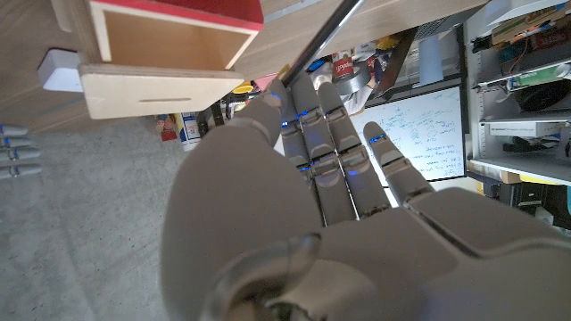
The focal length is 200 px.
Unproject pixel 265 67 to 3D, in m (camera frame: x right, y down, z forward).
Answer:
(-0.057, -0.256, 0.534)

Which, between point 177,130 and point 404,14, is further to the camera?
point 177,130

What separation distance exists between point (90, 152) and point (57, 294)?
0.479 m

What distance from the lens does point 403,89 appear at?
1.770 m

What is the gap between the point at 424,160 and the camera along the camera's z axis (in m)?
1.842

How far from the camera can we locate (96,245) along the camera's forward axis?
30.61 inches

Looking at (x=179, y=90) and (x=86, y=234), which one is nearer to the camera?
(x=179, y=90)

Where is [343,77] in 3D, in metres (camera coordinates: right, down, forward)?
(0.202, -0.306, 0.705)

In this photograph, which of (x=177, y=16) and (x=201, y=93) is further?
(x=201, y=93)

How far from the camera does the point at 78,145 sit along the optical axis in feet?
2.557

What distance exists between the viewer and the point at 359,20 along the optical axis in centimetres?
40.3

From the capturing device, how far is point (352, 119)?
190.4 cm

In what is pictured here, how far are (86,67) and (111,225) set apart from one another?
3.114 feet

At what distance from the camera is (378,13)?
15.40 inches

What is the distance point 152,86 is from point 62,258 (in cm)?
88.1

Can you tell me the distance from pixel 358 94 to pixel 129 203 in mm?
1636

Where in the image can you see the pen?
(328, 34)

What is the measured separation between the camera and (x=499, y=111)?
1.701 meters
